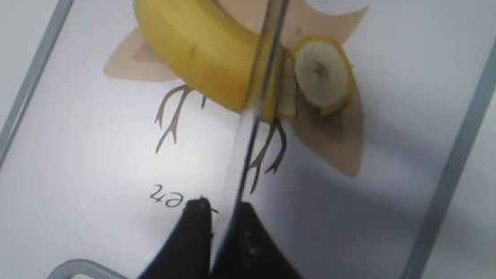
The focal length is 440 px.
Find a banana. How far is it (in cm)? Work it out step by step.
Location: (322, 69)
Opposite edges: (305, 37), (341, 108)
Apparent size = √((341 - 305)² + (108 - 37)²) = 80 px
True size ≈ 3.7 cm
Distance = focal length · true size / apparent size = 440 · 3.7 / 80 = 20.4 cm
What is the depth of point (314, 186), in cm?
20.5
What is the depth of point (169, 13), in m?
0.186
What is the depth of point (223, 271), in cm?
9.9
